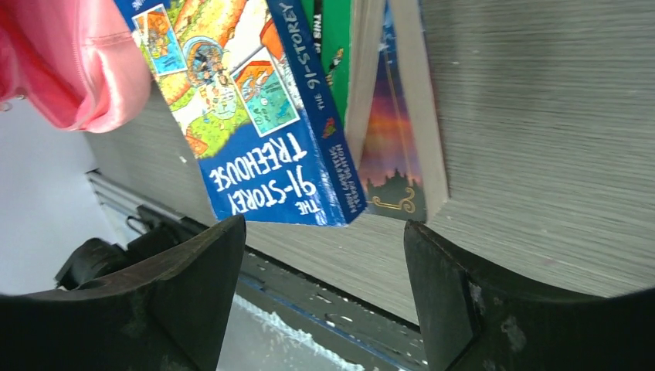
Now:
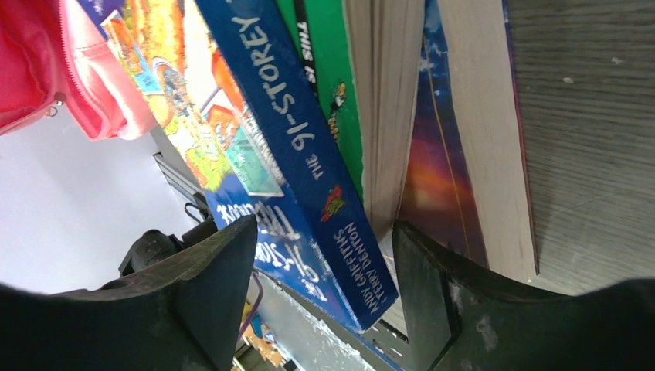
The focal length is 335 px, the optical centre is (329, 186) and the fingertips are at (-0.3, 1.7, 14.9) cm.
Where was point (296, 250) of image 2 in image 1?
[298, 170]
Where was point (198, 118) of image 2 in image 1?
[224, 81]
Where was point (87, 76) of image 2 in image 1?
[90, 62]
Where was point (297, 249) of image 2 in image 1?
[299, 169]
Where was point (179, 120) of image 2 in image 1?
[197, 90]
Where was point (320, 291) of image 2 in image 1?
[313, 203]
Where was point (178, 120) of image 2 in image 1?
[194, 91]
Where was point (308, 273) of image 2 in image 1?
[305, 190]
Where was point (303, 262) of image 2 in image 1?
[302, 180]
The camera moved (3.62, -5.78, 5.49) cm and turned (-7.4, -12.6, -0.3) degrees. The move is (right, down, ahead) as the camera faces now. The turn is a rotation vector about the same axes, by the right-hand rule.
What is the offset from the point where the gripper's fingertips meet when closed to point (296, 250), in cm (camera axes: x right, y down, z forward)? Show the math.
Match in image 1: (298, 170)
Lens distortion: small
Without the rotation = (298, 170) rotated by (7.4, 12.6, 0.3) degrees = (372, 126)
Disparity in y = 126 − 250 = -124 px
Pixels from centre = 126 − 186 = -60 px
Depth = (focal length × move down − pixels from centre × move ahead) / disparity = (335 × (-5.78) − (-60) × 5.49) / (-124) = (-1936.3 − (-329.4)) / (-124) = -1606.9 / (-124) = 13.0 cm
Right of the camera = (x − centre x) × depth / focal length = (296 − 329) × 13.0 / 335 = -1.3 cm
Down from the camera = (y − centre y) × depth / focal length = (250 − 186) × 13.0 / 335 = 2.5 cm
From the fingertips = (right, down, depth) − fingertips = (-1.3, 2.5, 13.0) − (-0.3, 1.7, 14.9) = (-1.0, 0.8, -1.9) cm
Between the fingers? maybe
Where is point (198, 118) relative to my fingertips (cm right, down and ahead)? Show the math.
Match in image 1: (224, 81)
Lens distortion: small
Without the rotation = (224, 81) rotated by (7.4, 12.6, 0.3) degrees = (298, 37)
Disparity in x = 298 − 198 = 100 px
Pixels from centre = 298 − 329 = -31 px
Depth = (focal length × move right − pixels from centre × move ahead) / disparity = (335 × 3.62 − (-31) × 5.49) / 100 = (1212.7 − (-170.19)) / 100 = 1382.89 / 100 = 13.8 cm
Right of the camera = (x − centre x) × depth / focal length = (198 − 329) × 13.8 / 335 = -5.4 cm
Down from the camera = (y − centre y) × depth / focal length = (118 − 186) × 13.8 / 335 = -2.8 cm
From the fingertips = (right, down, depth) − fingertips = (-5.4, -2.8, 13.8) − (-0.3, 1.7, 14.9) = (-5.1, -4.5, -1.1) cm
Between the fingers? no
